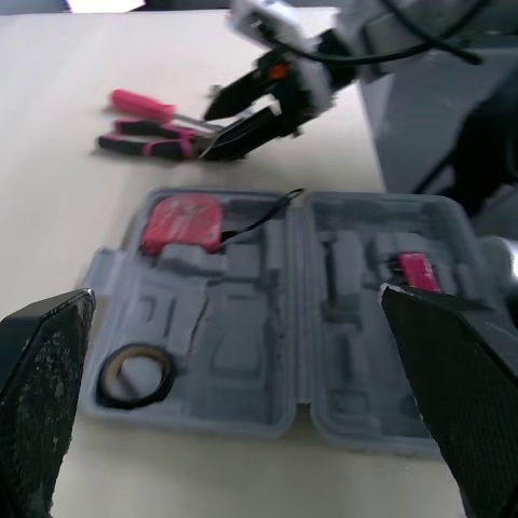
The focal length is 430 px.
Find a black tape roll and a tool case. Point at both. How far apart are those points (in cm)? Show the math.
Black tape roll: pixel (110, 367), depth ~ 24.0 cm
Tool case: pixel (271, 324), depth ~ 26.1 cm
Offset in the image plane ~ 9.6 cm
Depth offset = 26.1 - 24.0 = 2.1 cm
Total distance = sqrt(offset in the image plane**2 + depth offset**2) = sqrt(9.6**2 + 2.1**2) = 9.8 cm
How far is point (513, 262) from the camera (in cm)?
36.3
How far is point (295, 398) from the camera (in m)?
0.220
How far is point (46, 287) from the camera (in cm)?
29.8
